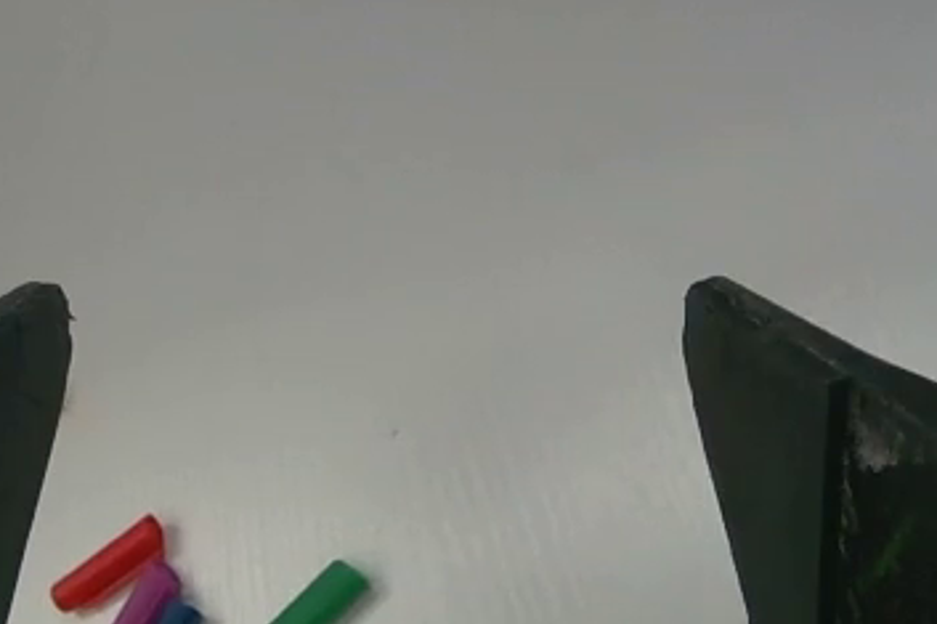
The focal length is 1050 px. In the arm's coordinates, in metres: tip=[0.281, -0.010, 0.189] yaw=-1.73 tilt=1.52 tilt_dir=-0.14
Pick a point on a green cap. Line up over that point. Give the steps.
Green cap: at (325, 601)
Spot straight below the gripper: (639, 603)
Error right in the picture ≈ -0.090 m
Error up in the picture ≈ 0.007 m
Picture right, in the arm's axes = (cos(yaw), sin(yaw)) = (cos(-1.73), sin(-1.73)) = (-0.159, -0.987)
Picture up, in the arm's axes = (-sin(yaw), cos(yaw)) = (0.987, -0.159)
Move = error right × picture right + error up × picture up = -0.090 × (-0.159, -0.987) + 0.007 × (0.987, -0.159) = (0.021, 0.088) m
Goal = tip + move = (0.281, -0.010) + (0.021, 0.088) = (0.302, 0.078) m
Distance to move = √(0.021² + 0.088²) = 0.090 m
Lined up before moving (within 0.02 m)? 0.090 ≥ 0.02, so no
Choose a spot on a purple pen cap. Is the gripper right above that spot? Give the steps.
Purple pen cap: at (155, 588)
Spot straight below the gripper: (639, 603)
Error right in the picture ≈ -0.150 m
Error up in the picture ≈ 0.017 m
Picture right, in the arm's axes = (cos(yaw), sin(yaw)) = (cos(-1.73), sin(-1.73)) = (-0.159, -0.987)
Picture up, in the arm's axes = (-sin(yaw), cos(yaw)) = (0.987, -0.159)
Move = error right × picture right + error up × picture up = -0.150 × (-0.159, -0.987) + 0.017 × (0.987, -0.159) = (0.041, 0.145) m
Goal = tip + move = (0.281, -0.010) + (0.041, 0.145) = (0.322, 0.135) m
Distance to move = √(0.041² + 0.145²) = 0.151 m
Lined up (within 0.02 m)? 0.151 ≥ 0.02, so no
